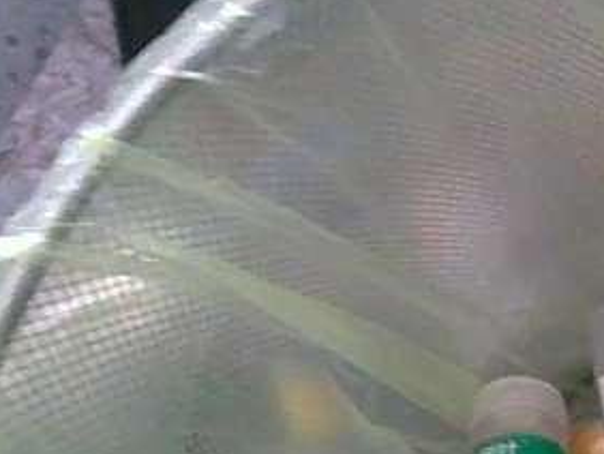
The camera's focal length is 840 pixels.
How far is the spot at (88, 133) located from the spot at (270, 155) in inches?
The distance is about 1.8 inches.
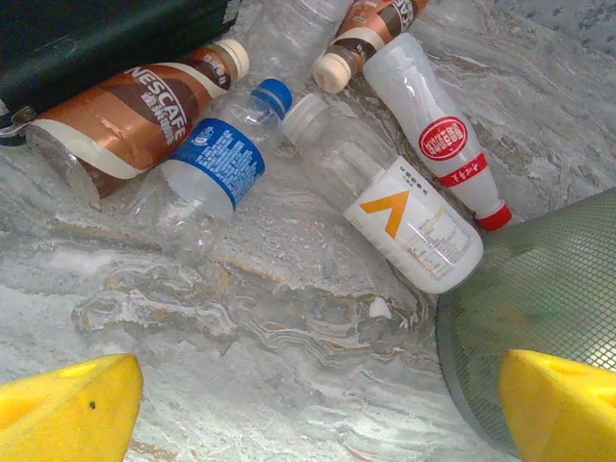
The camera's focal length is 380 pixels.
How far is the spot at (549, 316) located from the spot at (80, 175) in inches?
The distance is about 11.9 inches.
